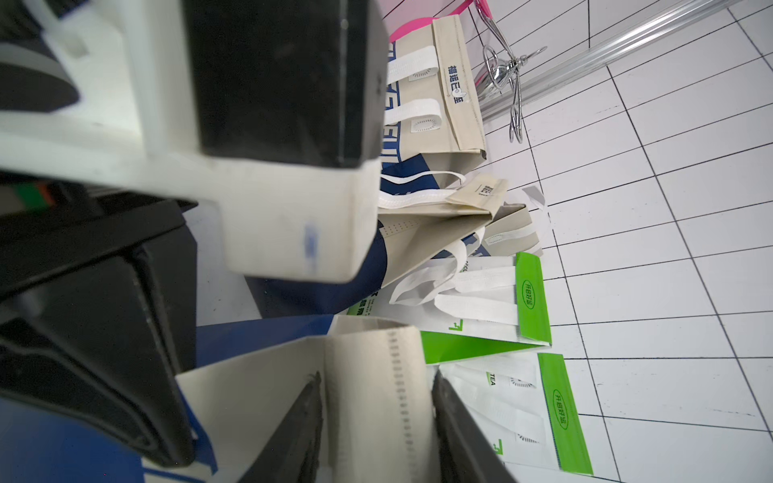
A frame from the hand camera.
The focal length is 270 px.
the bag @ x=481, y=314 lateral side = right
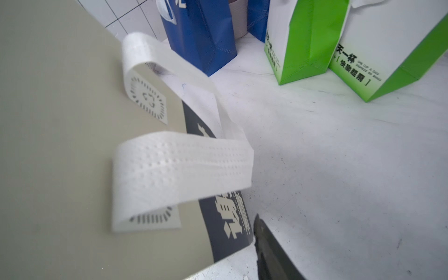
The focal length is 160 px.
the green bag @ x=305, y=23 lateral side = right
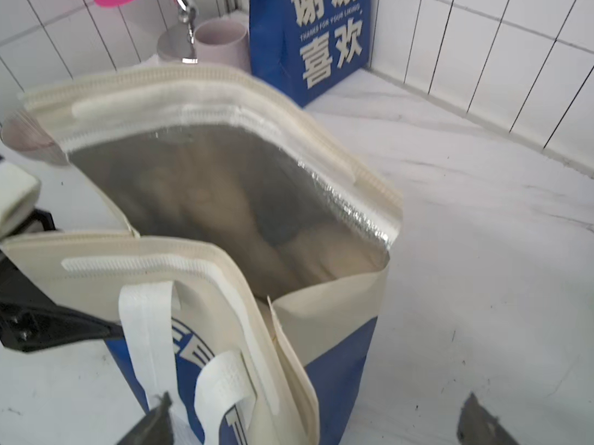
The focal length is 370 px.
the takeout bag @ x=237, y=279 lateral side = left
